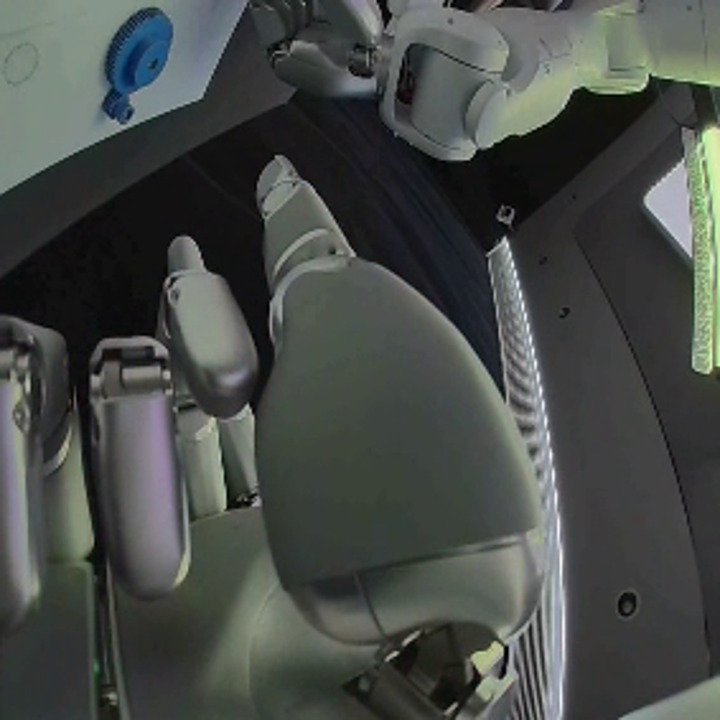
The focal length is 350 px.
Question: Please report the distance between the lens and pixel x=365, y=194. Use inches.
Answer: 59.8in

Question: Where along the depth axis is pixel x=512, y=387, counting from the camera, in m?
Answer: 2.327m

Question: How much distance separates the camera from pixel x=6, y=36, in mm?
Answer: 75mm

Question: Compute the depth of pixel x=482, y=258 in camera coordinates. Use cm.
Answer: 299.6cm

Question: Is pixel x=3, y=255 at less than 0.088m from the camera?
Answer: nope

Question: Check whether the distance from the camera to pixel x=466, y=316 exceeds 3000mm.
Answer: nope

